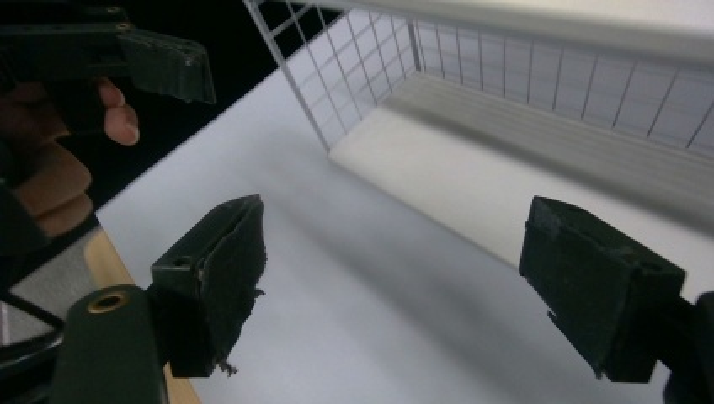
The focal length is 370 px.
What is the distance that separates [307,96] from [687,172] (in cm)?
39.4

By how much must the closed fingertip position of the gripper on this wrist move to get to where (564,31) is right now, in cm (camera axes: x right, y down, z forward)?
(6.2, -6.4, 1.0)

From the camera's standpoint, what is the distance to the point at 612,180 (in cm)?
27.7

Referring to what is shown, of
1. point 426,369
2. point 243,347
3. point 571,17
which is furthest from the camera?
point 243,347

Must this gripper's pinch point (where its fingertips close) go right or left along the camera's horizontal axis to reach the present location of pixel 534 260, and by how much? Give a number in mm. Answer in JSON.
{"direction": "right", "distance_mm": 37}

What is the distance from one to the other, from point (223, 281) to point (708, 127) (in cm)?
37.2

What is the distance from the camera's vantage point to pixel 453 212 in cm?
30.3

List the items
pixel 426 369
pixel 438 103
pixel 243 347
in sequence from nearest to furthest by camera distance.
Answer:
1. pixel 426 369
2. pixel 243 347
3. pixel 438 103

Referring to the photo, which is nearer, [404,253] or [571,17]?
[571,17]

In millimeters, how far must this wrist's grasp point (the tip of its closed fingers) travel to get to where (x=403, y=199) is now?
218

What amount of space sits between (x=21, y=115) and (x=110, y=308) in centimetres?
17.2

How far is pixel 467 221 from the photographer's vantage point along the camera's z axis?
0.295 metres

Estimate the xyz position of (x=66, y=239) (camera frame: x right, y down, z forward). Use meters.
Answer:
(-0.959, 0.127, 1.202)

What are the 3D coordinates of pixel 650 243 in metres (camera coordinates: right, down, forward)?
(0.197, 0.028, 0.243)

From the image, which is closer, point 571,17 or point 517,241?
point 571,17

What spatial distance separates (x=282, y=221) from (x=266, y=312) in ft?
0.308

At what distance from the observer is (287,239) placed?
0.356m

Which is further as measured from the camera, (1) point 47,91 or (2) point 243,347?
(2) point 243,347

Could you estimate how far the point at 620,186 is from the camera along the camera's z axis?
0.273 meters

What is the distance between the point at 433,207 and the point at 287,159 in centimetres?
19.2

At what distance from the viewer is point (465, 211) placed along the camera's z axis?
301 millimetres

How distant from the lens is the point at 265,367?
0.945 ft

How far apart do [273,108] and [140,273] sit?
25.6cm

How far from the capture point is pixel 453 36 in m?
0.458

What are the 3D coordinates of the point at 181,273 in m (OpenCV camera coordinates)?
(-0.030, 0.012, 0.063)

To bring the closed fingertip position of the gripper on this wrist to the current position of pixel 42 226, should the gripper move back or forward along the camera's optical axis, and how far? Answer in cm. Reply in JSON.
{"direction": "forward", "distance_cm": 7.2}

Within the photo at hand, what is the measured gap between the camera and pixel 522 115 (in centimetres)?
33.9
